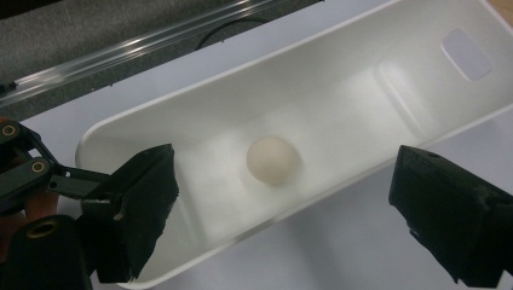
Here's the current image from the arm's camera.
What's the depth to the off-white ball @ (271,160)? 24.5 cm
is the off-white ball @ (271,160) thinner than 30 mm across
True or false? False
